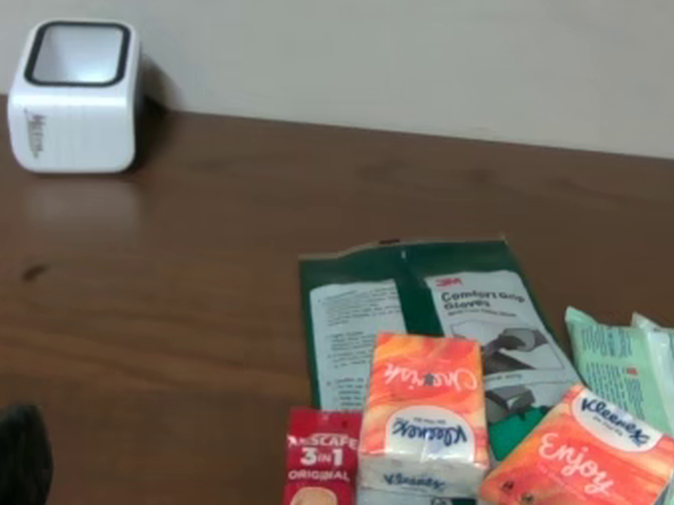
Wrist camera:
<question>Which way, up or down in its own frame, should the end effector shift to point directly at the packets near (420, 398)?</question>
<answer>Down</answer>
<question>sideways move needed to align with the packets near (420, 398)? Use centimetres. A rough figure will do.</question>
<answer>Right: 2 cm</answer>
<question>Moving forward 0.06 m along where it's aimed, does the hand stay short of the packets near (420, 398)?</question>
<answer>Yes</answer>
